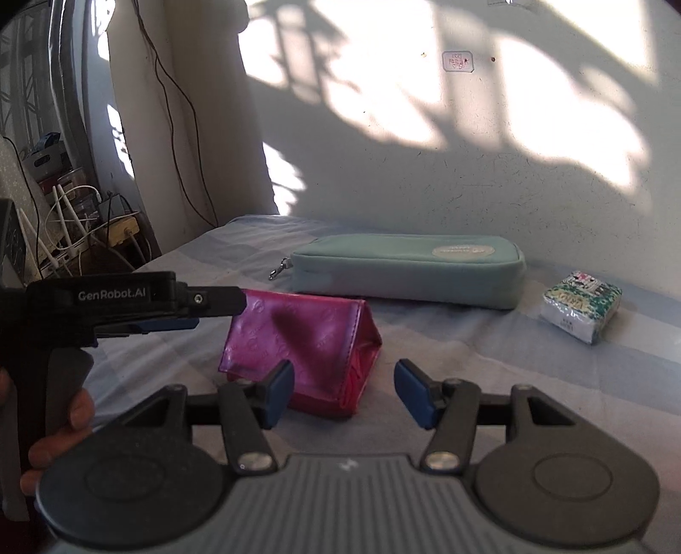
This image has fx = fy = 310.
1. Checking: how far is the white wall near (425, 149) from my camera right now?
0.332 m
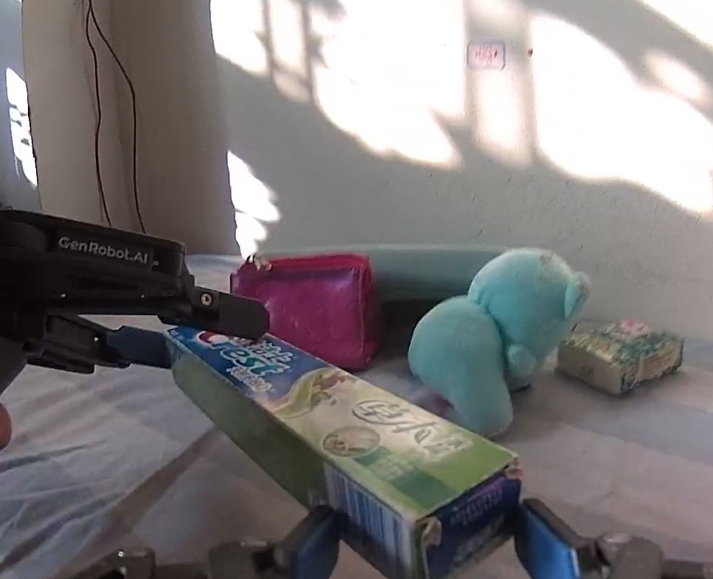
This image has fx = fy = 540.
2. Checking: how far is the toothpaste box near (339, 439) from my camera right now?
0.134 m
